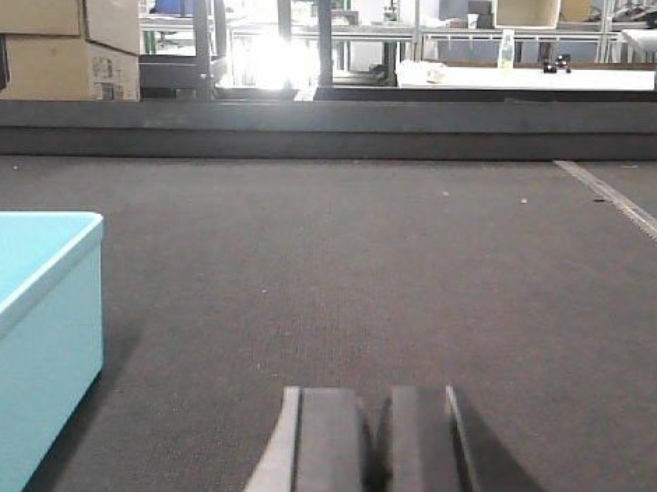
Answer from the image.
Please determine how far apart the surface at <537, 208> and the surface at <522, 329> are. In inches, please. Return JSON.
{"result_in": 11.4}
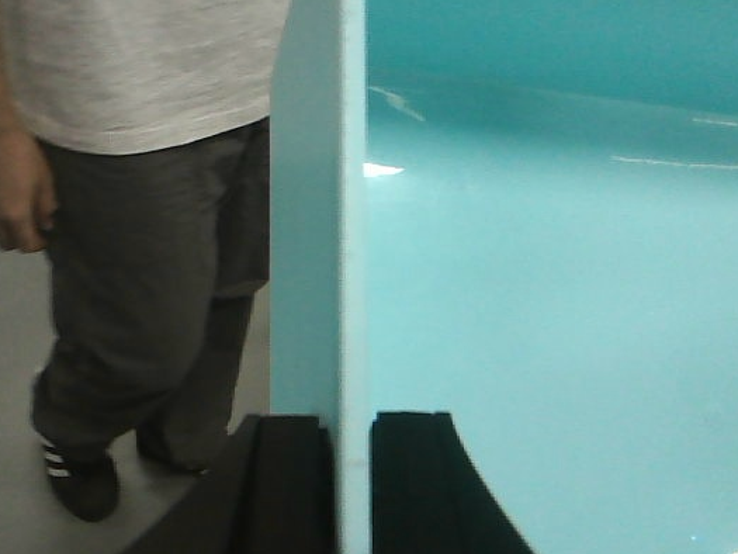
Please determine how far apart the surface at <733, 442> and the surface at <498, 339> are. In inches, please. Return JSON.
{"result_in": 3.6}
